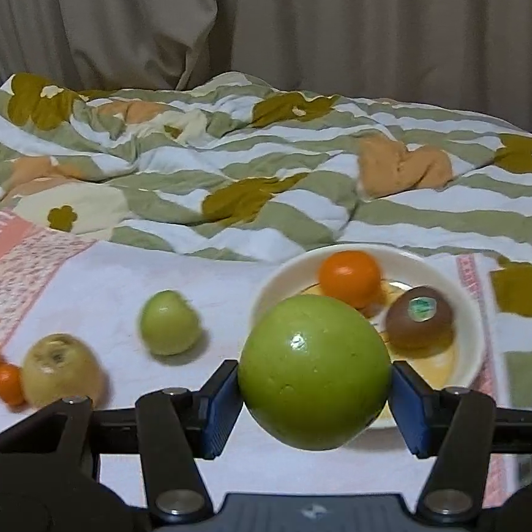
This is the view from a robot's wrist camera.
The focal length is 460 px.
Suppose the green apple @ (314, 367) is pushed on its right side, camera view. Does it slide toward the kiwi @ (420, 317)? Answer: no
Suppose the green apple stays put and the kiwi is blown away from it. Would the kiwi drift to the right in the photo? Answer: yes
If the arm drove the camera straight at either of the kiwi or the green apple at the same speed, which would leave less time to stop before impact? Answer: the green apple
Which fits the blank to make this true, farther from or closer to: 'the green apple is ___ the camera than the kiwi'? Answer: closer to
